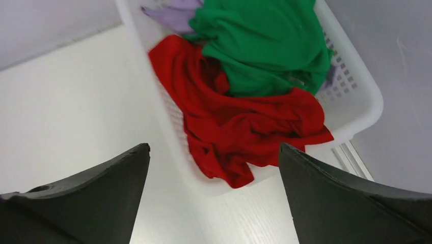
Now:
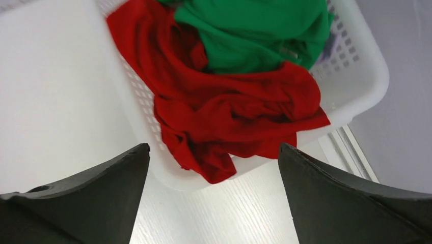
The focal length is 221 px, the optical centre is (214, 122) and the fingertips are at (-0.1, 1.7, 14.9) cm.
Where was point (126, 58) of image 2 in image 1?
[163, 84]
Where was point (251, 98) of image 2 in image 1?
[266, 117]
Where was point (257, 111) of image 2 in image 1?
[271, 127]
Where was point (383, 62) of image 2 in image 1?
[376, 88]
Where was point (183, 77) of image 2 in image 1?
[209, 99]
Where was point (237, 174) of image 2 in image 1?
[254, 181]
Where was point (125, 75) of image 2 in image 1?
[161, 97]
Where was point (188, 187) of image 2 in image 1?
[212, 192]
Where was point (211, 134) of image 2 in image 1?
[233, 145]
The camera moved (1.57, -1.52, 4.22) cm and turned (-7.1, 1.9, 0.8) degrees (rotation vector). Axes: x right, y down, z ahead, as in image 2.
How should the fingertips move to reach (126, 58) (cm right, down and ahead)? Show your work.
In image 1: (163, 84)
Lens distortion: small
Without the rotation = (163, 84) rotated by (7.1, -1.9, -0.8) degrees = (153, 55)
Parallax in x = 153 - 126 = 27 px
Pixels from centre = 153 - 214 = -61 px
Depth = (focal length * move right - pixels from centre * move ahead) / parallax = (221 * 1.57 - (-61) * 4.22) / 27 = (346.97 - (-257.42)) / 27 = 604.39 / 27 = 22.4 cm
Right of the camera = (x - centre x) * depth / focal length = (126 - 214) * 22.4 / 221 = -8.9 cm
Down from the camera = (y - centre y) * depth / focal length = (58 - 122) * 22.4 / 221 = -6.5 cm
Offset = (right, down, depth) - fingertips = (-8.9, -6.5, 22.4) - (-0.1, 1.7, 14.9) = (-8.8, -8.2, 7.5) cm
Between the fingers? no
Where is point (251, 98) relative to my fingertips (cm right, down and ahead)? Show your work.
In image 1: (266, 117)
Lens distortion: small
Without the rotation = (266, 117) rotated by (7.1, -1.9, -0.8) degrees = (259, 89)
Parallax in y = 89 - 98 = -9 px, too small to triangulate
Depth by eye: about 21.4 cm
Right of the camera = (x - centre x) * depth / focal length = (251 - 214) * 21.4 / 221 = 3.6 cm
Down from the camera = (y - centre y) * depth / focal length = (98 - 122) * 21.4 / 221 = -2.3 cm
Offset = (right, down, depth) - fingertips = (3.6, -2.3, 21.4) - (-0.1, 1.7, 14.9) = (3.7, -4.0, 6.5) cm
Between the fingers? no
